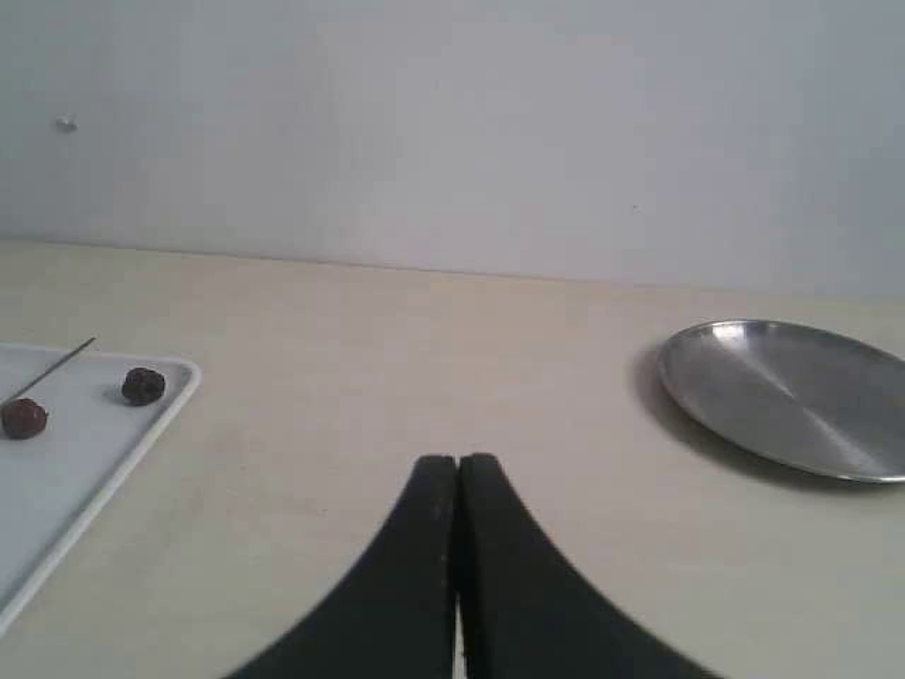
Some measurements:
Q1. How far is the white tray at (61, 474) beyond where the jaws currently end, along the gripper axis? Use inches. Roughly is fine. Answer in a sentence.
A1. Moving straight along its axis, the tool tip reaches the level of the white tray at (61, 474) after 10 inches.

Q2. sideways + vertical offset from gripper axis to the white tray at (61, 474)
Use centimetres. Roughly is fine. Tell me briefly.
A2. You'd move 23 centimetres to the left and 16 centimetres down.

